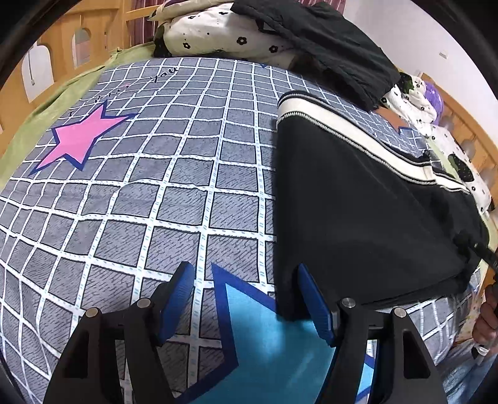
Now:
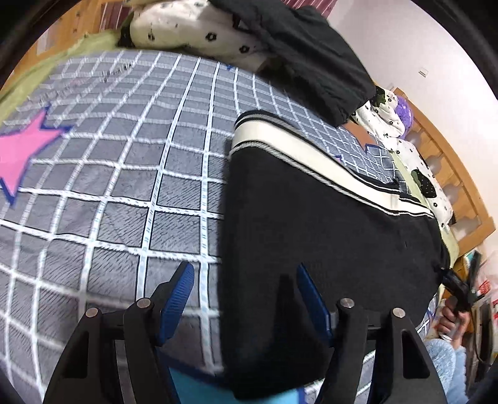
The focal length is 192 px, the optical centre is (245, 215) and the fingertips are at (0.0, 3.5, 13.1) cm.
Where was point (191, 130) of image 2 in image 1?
[242, 112]
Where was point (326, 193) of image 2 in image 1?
[361, 158]
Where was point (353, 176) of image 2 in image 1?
[385, 148]
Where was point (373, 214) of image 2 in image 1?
[410, 187]
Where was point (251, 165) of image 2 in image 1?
[296, 131]
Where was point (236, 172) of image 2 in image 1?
[283, 134]
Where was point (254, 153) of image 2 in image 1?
[297, 122]
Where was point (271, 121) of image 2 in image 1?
[308, 99]
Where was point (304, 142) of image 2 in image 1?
[339, 116]
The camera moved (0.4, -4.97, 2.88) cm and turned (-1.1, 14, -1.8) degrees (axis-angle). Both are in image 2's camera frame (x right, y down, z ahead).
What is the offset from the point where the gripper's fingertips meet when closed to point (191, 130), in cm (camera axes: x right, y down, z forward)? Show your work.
Same point in image 1: (242, 112)
Lens distortion: too large to triangulate
Depth: about 19.6 cm
Right of the camera: about -6.1 cm
Down from the camera: about -9.6 cm
From the fingertips = (right, down, depth) - fingertips = (-6.1, -9.6, 19.6) - (0.0, 3.5, 13.1) = (-6.1, -13.1, 6.5) cm
Would the fingertips close on that exact spot? no
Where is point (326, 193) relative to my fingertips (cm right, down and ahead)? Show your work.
Same point in image 1: (361, 158)
Lens distortion: too large to triangulate
Depth: about 18.3 cm
Right of the camera: about 8.3 cm
Down from the camera: about -2.2 cm
From the fingertips = (right, down, depth) - fingertips = (8.3, -2.2, 18.3) - (0.0, 3.5, 13.1) = (8.3, -5.7, 5.2) cm
Would the fingertips close on that exact spot? no
